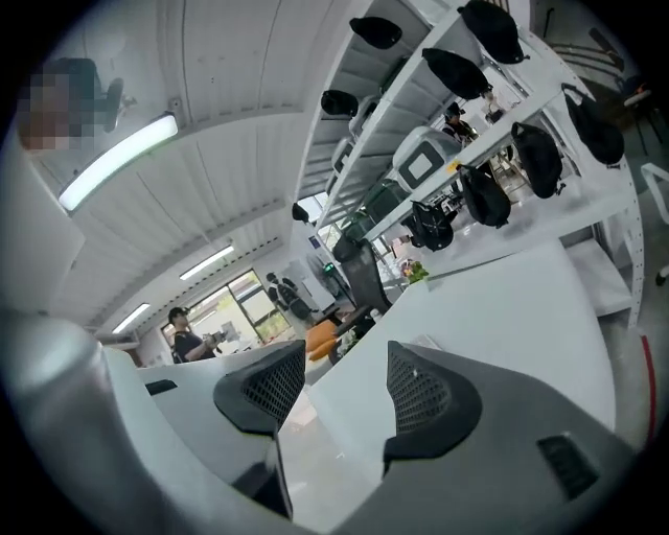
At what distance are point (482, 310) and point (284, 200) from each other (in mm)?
3536

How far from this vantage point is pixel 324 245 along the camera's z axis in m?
1.696

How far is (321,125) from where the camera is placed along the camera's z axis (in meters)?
0.901

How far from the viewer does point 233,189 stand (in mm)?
2011

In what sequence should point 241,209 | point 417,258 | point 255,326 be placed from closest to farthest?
point 417,258, point 241,209, point 255,326

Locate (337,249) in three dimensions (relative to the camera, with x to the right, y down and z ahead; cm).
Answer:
(-2.5, -14.3, 125.5)

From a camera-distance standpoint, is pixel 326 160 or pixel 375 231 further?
pixel 326 160

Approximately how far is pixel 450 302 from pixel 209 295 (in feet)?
17.082

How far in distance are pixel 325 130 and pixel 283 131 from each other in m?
1.210

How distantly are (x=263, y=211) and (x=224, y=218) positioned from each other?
2.548 feet

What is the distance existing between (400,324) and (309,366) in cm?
147.8

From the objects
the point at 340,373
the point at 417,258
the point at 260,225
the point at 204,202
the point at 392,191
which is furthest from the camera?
the point at 260,225

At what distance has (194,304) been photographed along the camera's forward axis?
3474mm

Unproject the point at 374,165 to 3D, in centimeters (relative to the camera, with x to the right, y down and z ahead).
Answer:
(26.3, -77.7, 107.7)

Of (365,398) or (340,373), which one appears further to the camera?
(340,373)

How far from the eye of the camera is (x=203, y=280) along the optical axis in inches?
142.63

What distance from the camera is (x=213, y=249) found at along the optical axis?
109.66 inches

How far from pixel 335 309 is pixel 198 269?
2.970m

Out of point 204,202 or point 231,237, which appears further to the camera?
point 231,237

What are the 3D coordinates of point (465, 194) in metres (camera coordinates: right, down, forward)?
(0.459, -0.265, 0.462)

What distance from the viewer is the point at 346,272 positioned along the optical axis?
4.365ft

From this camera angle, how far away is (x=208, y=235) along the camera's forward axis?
2.371 metres

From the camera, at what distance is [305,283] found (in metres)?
4.343
